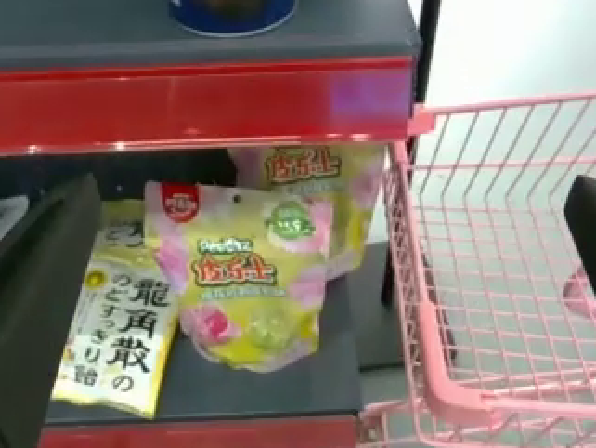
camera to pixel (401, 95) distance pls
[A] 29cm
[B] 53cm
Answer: [A] 29cm
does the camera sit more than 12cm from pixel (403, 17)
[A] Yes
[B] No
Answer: [A] Yes
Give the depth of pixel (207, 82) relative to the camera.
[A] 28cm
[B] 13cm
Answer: [A] 28cm
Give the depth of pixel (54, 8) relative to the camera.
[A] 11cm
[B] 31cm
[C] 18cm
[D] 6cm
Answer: [B] 31cm
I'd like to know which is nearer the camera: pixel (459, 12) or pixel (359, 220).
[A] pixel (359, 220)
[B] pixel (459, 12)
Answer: [A] pixel (359, 220)
